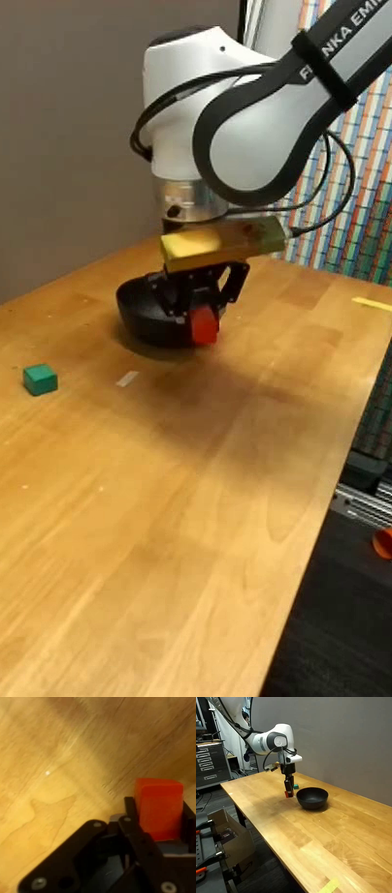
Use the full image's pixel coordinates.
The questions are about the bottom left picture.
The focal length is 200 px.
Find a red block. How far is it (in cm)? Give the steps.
Position in the image: (162, 811)
Edge pixels: (137, 809), (182, 809)
Size in pixels = 182 − 137 = 45 px
Real size ≈ 3.3 cm
Distance from the camera = focal length × real size ÷ size in pixels = 200 × 3.3 ÷ 45 = 14.7 cm
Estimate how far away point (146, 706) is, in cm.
18.8
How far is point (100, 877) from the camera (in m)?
0.262
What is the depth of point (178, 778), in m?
0.210
